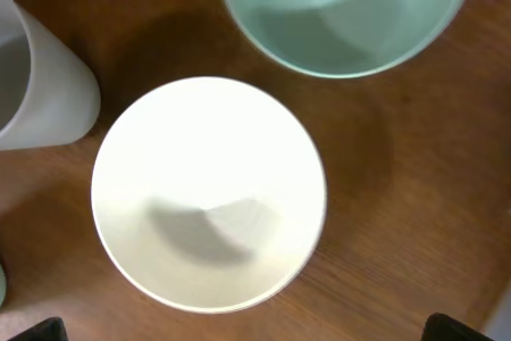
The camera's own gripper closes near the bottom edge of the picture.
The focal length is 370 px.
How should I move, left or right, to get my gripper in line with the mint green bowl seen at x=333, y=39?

right

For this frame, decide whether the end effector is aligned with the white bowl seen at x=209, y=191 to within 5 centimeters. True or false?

true

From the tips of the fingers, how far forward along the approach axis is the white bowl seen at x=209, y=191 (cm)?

14.3 centimeters

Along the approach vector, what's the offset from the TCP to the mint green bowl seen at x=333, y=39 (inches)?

6.8 inches

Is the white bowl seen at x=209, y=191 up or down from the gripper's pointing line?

down

